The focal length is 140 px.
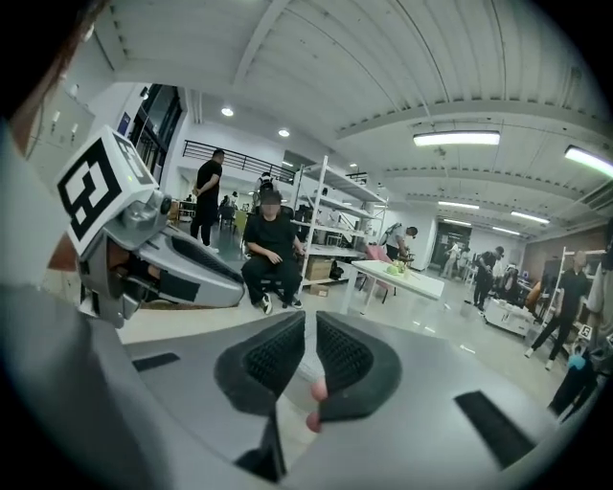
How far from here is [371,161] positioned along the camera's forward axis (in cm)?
317.0

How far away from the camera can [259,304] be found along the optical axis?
1.581 metres

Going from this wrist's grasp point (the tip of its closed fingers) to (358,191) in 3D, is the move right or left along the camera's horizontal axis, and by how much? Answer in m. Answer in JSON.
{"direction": "right", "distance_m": 1.029}

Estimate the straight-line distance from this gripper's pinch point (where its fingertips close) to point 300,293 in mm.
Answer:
2120

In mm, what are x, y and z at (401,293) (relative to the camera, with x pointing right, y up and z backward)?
(2026, -1144, -2716)

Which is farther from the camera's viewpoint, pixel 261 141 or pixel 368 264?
pixel 261 141

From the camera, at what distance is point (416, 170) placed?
2866mm

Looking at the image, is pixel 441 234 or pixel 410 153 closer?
pixel 410 153

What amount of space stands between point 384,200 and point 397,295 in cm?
207.0

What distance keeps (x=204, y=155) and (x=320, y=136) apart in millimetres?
6453

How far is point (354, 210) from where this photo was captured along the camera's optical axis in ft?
8.072

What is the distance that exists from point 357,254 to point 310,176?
1776mm

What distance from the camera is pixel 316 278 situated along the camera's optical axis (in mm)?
2209

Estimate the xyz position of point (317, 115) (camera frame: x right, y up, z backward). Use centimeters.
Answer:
(15.7, 217.2, -203.2)

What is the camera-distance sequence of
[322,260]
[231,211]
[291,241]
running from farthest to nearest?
[231,211] > [322,260] > [291,241]

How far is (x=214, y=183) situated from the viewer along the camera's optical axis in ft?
5.712

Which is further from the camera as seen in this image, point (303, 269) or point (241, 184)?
point (241, 184)

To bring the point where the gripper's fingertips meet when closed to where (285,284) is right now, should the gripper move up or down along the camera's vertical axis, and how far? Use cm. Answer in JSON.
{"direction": "down", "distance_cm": 44.0}

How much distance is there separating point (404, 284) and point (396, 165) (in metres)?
3.400

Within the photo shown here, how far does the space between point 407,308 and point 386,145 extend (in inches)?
123.27

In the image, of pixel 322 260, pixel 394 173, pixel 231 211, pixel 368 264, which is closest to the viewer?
pixel 368 264

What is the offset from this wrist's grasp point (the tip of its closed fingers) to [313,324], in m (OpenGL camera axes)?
(0.065, -0.867, -1.337)

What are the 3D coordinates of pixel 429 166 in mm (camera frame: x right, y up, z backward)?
(2772, 1712, -2506)

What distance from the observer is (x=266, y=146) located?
6614 millimetres

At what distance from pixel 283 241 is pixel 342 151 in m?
2.362

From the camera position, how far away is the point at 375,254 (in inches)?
103.38

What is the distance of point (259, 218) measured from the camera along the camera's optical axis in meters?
1.616
